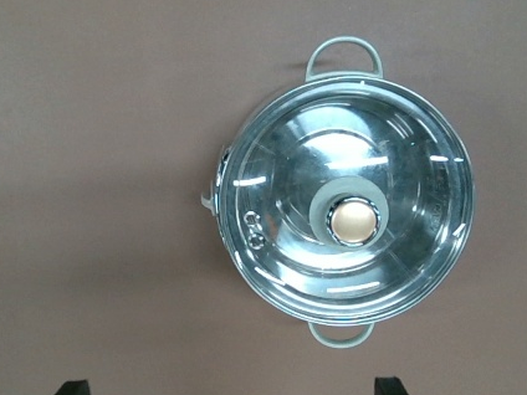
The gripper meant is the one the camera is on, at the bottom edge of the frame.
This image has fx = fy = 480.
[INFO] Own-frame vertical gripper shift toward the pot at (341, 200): Up.
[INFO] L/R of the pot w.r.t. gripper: Right.
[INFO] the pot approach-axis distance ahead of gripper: 254 mm.
